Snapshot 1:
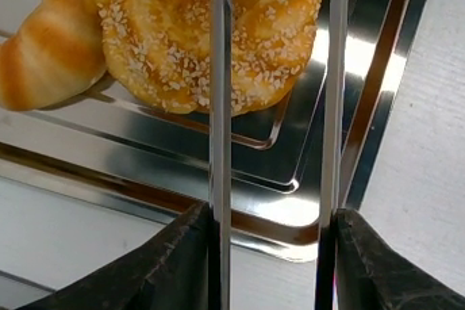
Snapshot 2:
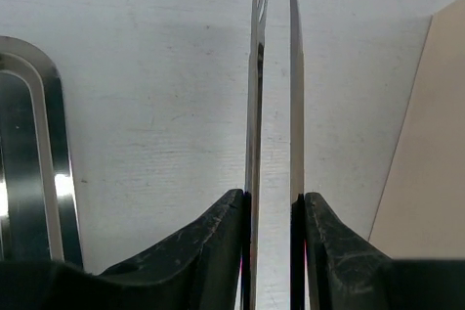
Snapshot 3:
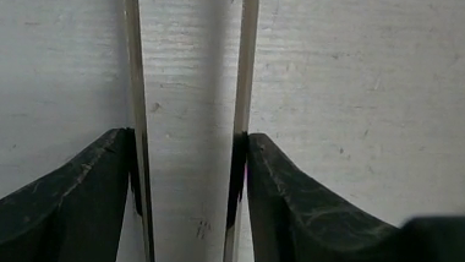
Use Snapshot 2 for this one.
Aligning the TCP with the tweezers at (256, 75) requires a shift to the left.
